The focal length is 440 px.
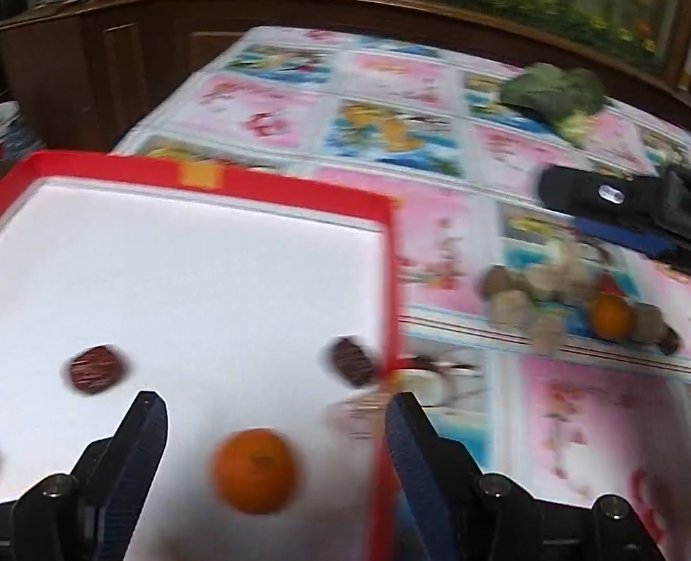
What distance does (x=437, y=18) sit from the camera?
1.082m

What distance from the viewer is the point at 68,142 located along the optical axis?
1.315 metres

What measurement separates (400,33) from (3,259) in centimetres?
122.4

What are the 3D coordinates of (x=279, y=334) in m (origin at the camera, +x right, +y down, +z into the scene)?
(-0.032, 0.027, 0.211)

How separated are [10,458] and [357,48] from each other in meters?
0.594

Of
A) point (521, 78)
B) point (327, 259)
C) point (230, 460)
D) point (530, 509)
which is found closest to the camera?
point (530, 509)

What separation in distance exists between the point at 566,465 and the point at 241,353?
0.174 m

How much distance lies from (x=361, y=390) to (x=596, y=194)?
0.431ft

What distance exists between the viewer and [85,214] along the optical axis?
9.67 inches

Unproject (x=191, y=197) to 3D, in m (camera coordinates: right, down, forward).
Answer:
(-0.099, -0.055, 0.268)

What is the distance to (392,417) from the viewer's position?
0.111 m

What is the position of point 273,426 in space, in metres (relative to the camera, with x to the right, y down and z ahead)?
(-0.030, 0.062, 0.177)

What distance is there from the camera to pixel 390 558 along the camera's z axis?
0.149 m

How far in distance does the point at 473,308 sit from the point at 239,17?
1254 mm

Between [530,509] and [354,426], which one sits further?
[354,426]

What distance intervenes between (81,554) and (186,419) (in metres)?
0.119

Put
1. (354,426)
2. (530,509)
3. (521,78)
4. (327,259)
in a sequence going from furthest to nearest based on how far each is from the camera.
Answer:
(521,78) > (327,259) > (354,426) > (530,509)

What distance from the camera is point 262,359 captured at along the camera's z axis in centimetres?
19.9

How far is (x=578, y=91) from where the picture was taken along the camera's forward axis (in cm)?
44.0

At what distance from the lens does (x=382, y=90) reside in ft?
1.539

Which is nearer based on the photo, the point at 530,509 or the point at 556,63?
the point at 530,509

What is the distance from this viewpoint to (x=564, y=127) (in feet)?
1.465

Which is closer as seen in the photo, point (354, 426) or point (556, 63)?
point (354, 426)
